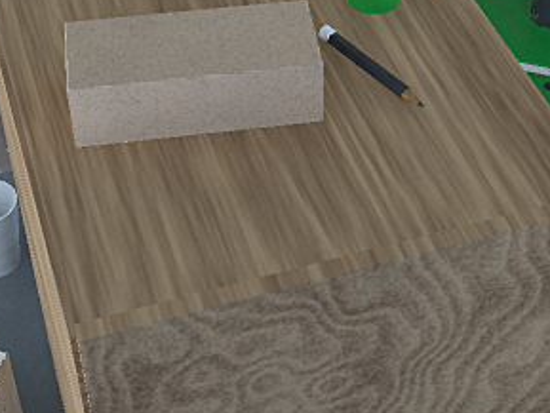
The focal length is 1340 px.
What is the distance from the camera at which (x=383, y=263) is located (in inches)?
28.89

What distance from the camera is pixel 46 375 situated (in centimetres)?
150.1

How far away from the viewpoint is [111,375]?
0.728 m

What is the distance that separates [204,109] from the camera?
0.798 meters

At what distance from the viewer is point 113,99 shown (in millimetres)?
783

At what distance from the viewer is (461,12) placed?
2.931ft

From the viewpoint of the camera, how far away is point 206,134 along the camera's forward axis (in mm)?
812

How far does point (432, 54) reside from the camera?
862 mm
